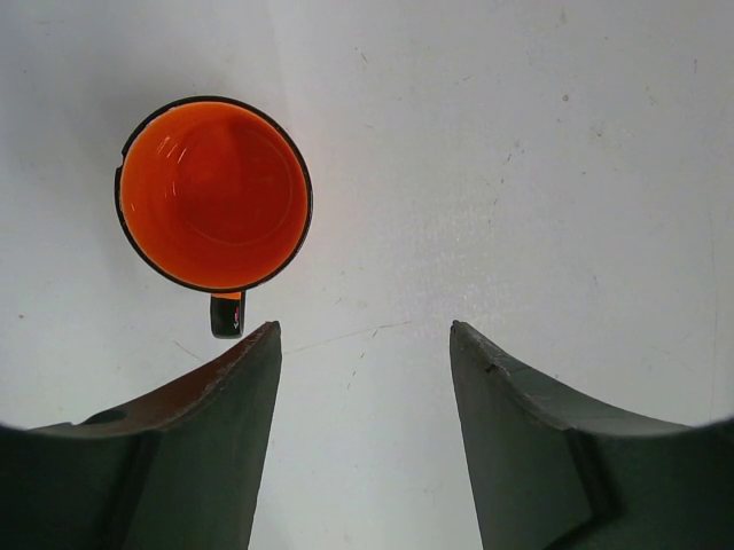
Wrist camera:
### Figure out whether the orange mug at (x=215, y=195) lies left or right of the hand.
The orange mug at (x=215, y=195)? left.

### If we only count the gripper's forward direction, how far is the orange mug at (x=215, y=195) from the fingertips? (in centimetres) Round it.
14 cm or so.

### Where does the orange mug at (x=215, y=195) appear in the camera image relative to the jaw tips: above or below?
The orange mug at (x=215, y=195) appears above the jaw tips in the camera image.

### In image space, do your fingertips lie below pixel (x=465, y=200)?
Yes.

